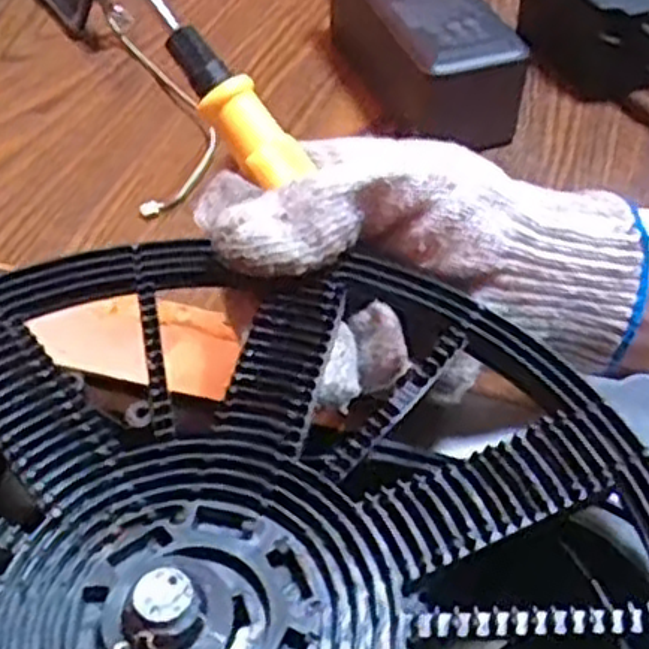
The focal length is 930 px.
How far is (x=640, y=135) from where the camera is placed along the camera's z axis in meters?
0.451

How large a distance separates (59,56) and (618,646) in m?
0.415

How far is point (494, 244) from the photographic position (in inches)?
10.71

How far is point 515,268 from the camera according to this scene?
0.279 metres

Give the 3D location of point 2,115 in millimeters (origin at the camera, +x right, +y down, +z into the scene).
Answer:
(-157, -102, 456)

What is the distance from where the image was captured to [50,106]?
460 mm

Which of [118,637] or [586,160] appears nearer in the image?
[118,637]

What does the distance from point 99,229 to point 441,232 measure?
0.613ft

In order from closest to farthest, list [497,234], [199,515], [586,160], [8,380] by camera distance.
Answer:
1. [199,515]
2. [8,380]
3. [497,234]
4. [586,160]

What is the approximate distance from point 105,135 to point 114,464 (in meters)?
0.255

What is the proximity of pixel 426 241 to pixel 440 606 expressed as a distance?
4.27 inches

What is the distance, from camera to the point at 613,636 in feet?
0.672

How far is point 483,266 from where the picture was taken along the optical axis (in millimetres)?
274

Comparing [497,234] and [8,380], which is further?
[497,234]

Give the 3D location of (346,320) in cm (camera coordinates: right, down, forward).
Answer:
(0.7, -0.1, 28.1)

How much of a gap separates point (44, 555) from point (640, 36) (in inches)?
14.47

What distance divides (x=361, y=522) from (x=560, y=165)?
0.883 ft

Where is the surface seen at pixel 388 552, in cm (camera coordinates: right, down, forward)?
(1.5, 5.3, 21.6)

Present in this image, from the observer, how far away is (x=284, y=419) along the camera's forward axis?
240 mm

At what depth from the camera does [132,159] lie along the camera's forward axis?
0.435m

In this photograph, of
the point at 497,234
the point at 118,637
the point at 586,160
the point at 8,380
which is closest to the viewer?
the point at 118,637

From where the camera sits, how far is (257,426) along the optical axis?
0.781 ft

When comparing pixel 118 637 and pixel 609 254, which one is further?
pixel 609 254
